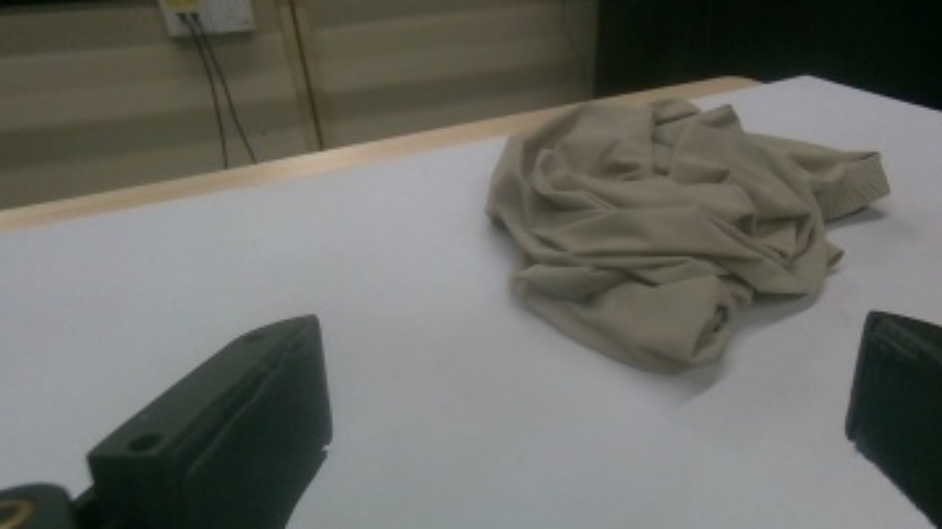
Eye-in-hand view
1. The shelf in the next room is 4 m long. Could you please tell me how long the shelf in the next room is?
4 m
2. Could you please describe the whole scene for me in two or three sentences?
A crumpled beige or khaki garment lies on a white table surface with a light wood-coloured edge. Two dark gripper jaws reach in from the lower left and right, and neither is holding anything. Behind the table is a tan wall with a pale box and two dark cables, and a dark area fills the upper right.
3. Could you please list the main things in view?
Crumpled garment, white tabletop, gripper jaws, wall box with cables
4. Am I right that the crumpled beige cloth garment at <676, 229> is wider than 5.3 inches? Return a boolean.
True
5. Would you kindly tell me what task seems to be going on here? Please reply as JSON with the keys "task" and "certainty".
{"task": "picking up or handling a piece of fabric", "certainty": "likely, but not confirmed by a single photo"}
